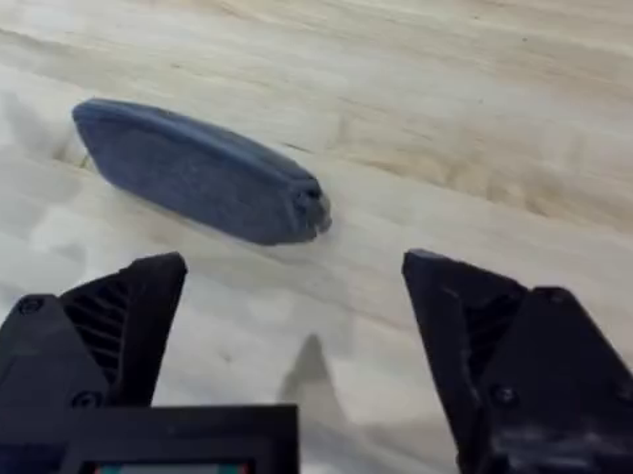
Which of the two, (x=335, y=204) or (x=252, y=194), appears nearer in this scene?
(x=252, y=194)

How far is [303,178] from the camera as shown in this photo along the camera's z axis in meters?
0.388

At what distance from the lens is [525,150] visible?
44.3 cm

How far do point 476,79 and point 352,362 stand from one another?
0.294 m

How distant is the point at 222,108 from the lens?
0.497m

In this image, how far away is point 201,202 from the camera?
0.422 m

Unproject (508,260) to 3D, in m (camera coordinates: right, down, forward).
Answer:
(0.160, 0.019, 0.413)

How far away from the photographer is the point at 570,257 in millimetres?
408

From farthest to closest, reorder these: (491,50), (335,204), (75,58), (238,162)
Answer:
(75,58) → (491,50) → (335,204) → (238,162)

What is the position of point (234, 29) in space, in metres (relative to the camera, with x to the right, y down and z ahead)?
(-0.092, -0.231, 0.529)

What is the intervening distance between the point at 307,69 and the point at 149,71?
7.03 inches

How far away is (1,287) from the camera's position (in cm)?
46.0

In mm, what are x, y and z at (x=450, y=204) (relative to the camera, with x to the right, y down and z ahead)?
(118, -29, 434)

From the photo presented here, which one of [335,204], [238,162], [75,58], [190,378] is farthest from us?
[75,58]

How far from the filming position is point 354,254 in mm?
430

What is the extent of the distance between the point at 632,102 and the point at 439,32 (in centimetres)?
18.7

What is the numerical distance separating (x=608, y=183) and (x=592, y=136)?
4.7 centimetres

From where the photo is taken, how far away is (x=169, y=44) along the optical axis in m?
0.534

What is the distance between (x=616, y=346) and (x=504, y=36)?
0.305 meters

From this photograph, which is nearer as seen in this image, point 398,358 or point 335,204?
point 398,358

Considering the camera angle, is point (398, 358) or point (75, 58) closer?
point (398, 358)

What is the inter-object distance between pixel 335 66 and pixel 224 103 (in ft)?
0.397

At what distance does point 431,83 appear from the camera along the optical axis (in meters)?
0.477
